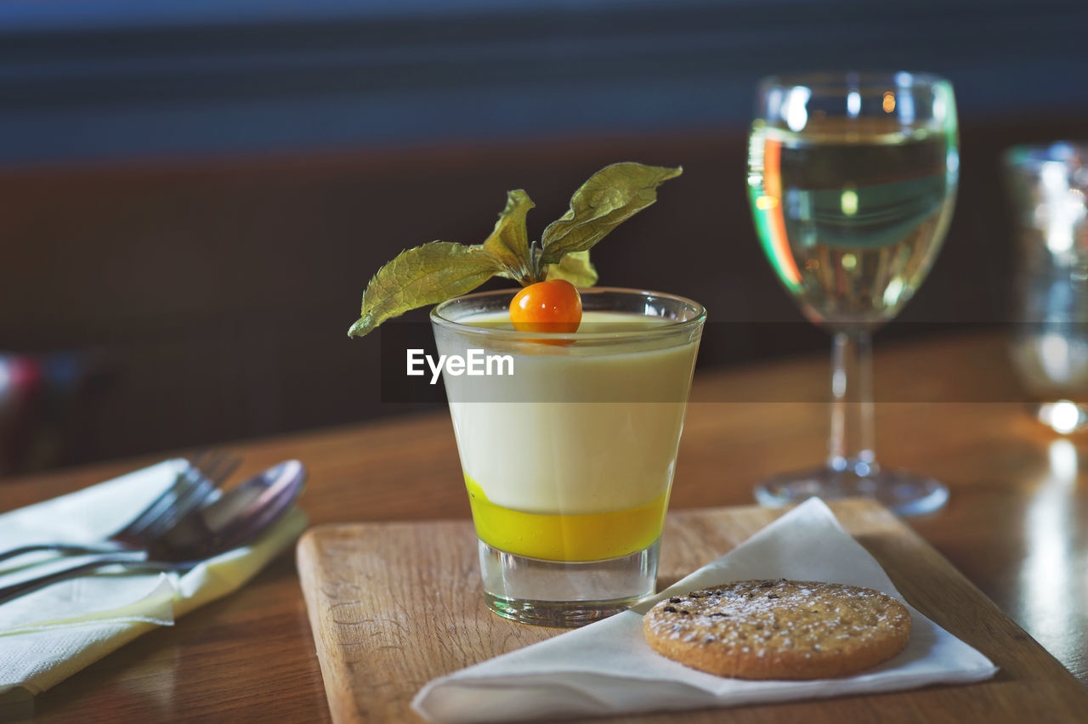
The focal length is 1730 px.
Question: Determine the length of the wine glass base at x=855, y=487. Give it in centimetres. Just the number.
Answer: 7.0

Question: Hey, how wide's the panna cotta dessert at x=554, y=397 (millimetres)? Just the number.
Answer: 69

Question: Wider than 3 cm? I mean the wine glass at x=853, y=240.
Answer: yes

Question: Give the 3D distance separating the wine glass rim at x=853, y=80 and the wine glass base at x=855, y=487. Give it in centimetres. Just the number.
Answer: 15.1

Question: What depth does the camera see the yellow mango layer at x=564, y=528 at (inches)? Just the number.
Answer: 19.7

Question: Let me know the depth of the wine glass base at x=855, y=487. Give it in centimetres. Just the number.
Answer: 63.5

